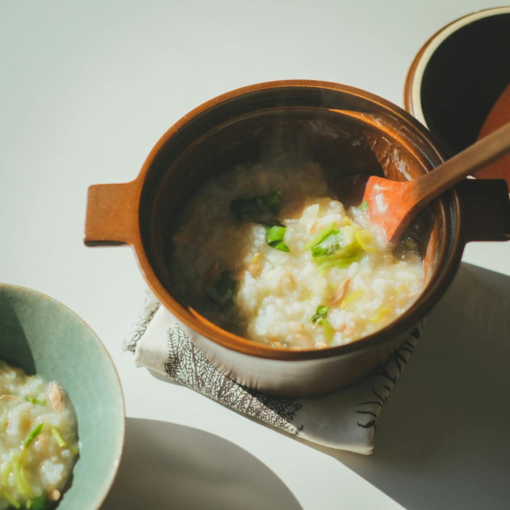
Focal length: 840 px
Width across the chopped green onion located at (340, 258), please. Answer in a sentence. The breadth of the chopped green onion located at (340, 258) is about 1.0 centimetres.
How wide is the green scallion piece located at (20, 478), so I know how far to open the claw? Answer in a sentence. The real-world width of the green scallion piece located at (20, 478) is close to 0.6 centimetres.
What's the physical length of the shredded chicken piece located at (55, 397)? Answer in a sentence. Lengthwise, the shredded chicken piece located at (55, 397) comes in at around 1.9 centimetres.
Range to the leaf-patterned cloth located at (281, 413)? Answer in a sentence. The leaf-patterned cloth located at (281, 413) sits 49.7 centimetres from the camera.
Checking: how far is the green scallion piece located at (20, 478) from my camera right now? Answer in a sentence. Along the camera's viewing axis, the green scallion piece located at (20, 478) is 44.6 centimetres out.
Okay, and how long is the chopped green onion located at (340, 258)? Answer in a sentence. Measured along its longest side, the chopped green onion located at (340, 258) is about 2.9 centimetres.
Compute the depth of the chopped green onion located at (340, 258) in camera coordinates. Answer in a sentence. The z-distance from the camera to the chopped green onion located at (340, 258) is 50.3 centimetres.
